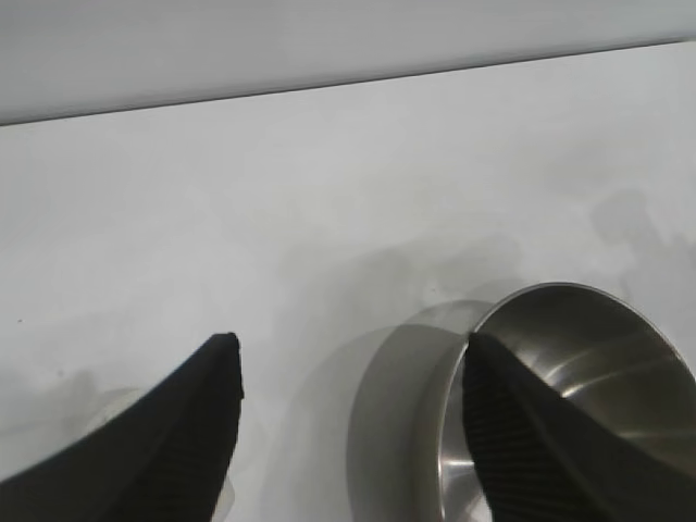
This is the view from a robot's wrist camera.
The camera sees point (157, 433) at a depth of 0.081 metres.
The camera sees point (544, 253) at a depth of 0.483 metres.
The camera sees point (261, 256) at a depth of 0.377 metres.
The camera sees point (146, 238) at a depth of 0.348 metres.
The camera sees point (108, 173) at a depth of 0.351 metres.
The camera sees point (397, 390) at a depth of 0.387 metres.
